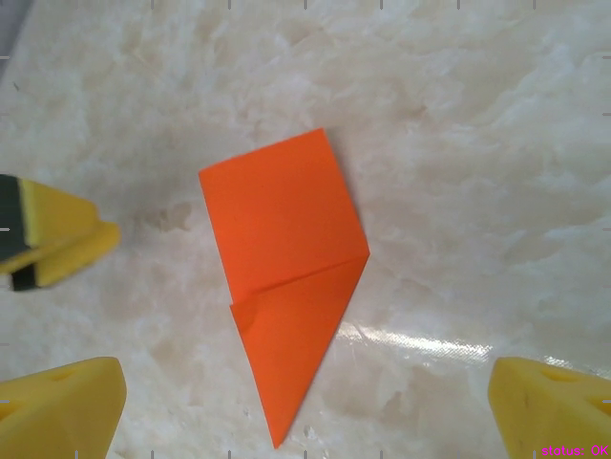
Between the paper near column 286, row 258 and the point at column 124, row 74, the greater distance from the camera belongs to the point at column 124, row 74.
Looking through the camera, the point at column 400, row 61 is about 27.0 centimetres away.
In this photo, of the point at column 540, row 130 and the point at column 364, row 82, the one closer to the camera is the point at column 540, row 130.
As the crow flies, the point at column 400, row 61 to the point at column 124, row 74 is 33.3 centimetres.
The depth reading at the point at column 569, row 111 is 21.0 centimetres.
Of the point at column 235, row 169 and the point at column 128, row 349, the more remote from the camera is the point at column 128, row 349.
